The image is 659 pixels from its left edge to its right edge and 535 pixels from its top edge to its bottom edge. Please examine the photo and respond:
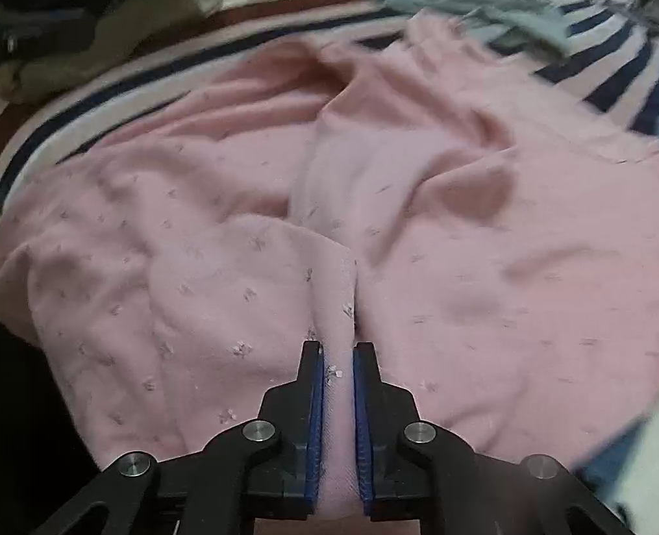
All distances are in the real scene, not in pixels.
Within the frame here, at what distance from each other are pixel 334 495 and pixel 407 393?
3.1 centimetres

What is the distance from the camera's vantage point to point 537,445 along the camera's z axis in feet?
0.406

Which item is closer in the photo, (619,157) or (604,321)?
(604,321)

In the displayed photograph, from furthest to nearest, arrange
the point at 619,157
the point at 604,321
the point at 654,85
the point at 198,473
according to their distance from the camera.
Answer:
the point at 654,85, the point at 619,157, the point at 604,321, the point at 198,473

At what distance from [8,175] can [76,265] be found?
16.2 centimetres

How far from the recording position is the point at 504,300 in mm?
169

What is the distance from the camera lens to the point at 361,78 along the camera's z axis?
0.247 meters

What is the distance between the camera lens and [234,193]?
0.195 m

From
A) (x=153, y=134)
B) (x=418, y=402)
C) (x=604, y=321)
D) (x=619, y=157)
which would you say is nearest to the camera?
(x=418, y=402)

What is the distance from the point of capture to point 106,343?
15.6 cm

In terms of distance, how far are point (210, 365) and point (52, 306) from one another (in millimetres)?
119

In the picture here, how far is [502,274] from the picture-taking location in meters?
0.178

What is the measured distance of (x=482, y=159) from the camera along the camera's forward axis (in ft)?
0.735

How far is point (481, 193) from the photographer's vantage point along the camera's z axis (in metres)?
0.208

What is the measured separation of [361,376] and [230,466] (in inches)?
1.80

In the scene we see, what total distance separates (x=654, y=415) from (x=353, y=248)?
0.580ft

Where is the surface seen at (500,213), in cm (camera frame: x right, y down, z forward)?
(9.6, -2.9, 20.8)

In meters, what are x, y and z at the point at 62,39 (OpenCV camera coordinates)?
(-0.114, -0.096, 0.122)

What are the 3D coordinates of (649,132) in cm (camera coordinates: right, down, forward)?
(36.4, -14.9, 32.7)

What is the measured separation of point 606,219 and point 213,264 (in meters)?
0.239

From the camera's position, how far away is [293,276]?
0.150 meters

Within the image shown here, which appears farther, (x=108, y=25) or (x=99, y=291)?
(x=108, y=25)

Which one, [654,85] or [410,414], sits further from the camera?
[654,85]
